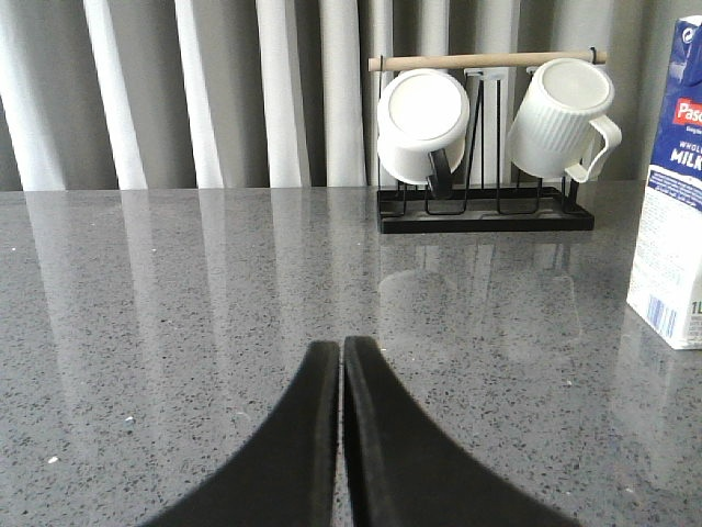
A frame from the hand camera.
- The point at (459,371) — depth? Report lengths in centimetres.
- 33.2 cm
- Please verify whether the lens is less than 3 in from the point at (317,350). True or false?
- false
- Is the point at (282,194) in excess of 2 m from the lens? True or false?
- false
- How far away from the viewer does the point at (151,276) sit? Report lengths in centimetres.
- 48.9 cm
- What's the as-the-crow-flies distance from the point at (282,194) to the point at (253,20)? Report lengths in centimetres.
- 23.9 cm
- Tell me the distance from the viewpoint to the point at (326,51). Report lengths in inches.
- 27.8 in
